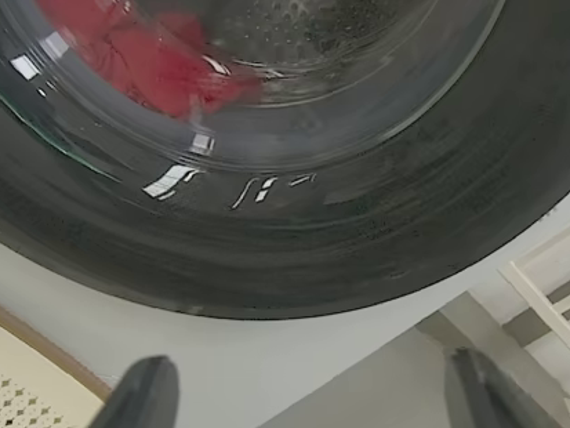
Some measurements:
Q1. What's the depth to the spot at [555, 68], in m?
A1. 0.391

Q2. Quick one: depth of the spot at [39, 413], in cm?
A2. 55.2

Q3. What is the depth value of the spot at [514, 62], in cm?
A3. 39.7

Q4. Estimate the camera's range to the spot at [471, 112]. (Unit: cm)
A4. 41.1

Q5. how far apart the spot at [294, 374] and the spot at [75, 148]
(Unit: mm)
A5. 263

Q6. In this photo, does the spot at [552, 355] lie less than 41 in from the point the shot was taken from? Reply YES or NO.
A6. NO.

